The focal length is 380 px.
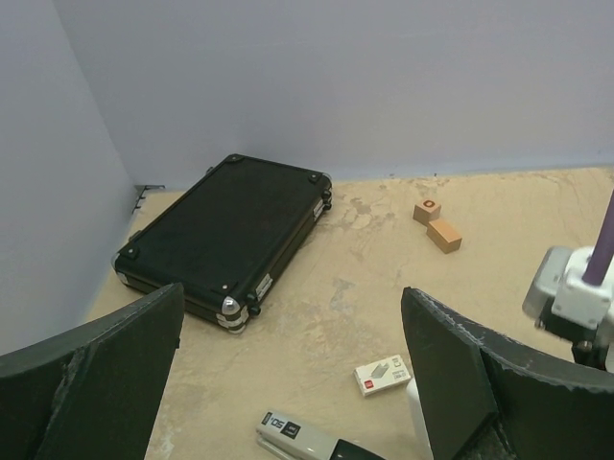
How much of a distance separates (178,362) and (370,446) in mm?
239

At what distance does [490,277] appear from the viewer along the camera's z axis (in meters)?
0.516

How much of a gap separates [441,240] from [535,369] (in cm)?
50.3

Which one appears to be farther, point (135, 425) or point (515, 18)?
point (515, 18)

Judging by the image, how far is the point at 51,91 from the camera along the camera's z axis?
0.524 m

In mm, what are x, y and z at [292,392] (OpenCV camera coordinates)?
(-23, 177, 414)

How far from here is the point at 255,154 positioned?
702mm

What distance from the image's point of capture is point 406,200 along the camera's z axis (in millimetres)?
649

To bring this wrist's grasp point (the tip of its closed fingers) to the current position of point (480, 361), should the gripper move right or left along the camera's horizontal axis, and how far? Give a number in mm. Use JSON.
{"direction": "right", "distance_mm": 46}

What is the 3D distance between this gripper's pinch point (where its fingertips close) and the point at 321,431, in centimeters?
24.9

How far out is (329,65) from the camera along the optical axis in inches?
23.62

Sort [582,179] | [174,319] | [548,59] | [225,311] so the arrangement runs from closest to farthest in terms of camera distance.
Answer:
[174,319], [225,311], [548,59], [582,179]

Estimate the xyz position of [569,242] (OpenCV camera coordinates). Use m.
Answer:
(0.385, 0.015, 0.556)

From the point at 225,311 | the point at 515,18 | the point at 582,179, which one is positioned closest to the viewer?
the point at 225,311

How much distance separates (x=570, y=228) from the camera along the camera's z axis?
1.896ft

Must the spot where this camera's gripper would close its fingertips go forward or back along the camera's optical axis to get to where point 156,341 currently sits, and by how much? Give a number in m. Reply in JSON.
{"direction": "back", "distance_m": 0.029}

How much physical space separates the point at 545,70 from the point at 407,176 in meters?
0.277

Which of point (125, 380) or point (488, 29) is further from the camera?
point (488, 29)

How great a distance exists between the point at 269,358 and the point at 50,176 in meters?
0.391

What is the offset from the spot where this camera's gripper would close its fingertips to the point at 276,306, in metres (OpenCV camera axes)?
(-0.040, 0.074, 0.353)

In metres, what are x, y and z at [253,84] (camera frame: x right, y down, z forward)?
(-0.099, -0.246, 0.619)

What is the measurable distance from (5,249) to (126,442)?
17.91 inches

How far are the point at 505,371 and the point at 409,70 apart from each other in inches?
24.35

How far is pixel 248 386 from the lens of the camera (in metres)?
0.421

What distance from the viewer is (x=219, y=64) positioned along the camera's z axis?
598 millimetres

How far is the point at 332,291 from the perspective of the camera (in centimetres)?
51.4

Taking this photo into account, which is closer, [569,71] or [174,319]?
[174,319]
